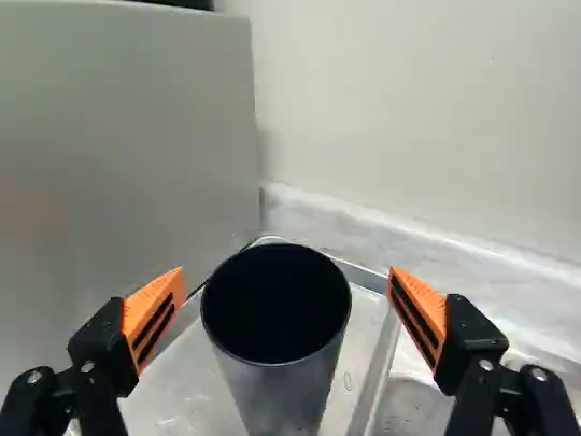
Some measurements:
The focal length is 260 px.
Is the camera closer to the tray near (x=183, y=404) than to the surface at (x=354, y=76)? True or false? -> true
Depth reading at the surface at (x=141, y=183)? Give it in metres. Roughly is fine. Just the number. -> 0.22
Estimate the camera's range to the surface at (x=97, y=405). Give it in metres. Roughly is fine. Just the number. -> 0.09
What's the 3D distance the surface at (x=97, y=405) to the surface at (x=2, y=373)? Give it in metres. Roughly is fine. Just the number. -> 0.16
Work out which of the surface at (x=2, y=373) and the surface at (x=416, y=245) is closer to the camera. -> surface at (x=2, y=373)
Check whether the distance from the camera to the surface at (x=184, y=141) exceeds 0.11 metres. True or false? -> true
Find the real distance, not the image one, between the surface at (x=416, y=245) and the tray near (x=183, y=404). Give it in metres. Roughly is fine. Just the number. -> 0.33
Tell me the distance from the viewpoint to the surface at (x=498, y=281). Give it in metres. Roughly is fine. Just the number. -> 0.32
